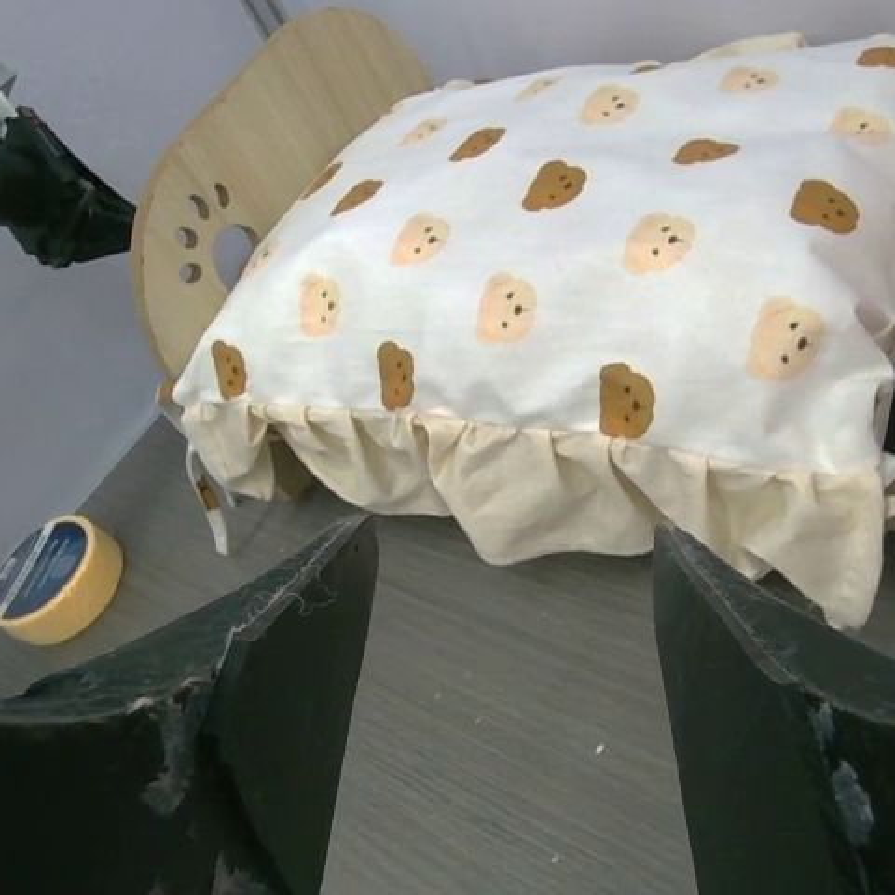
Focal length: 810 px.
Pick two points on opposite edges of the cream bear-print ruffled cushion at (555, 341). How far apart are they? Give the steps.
Physical size ≈ 31.3 cm
Opposite edges: (511, 559), (612, 68)
Apparent size = √((612 − 511)² + (559 − 68)²) = 501 px
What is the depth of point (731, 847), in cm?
9.3
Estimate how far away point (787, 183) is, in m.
0.394
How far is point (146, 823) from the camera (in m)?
0.061
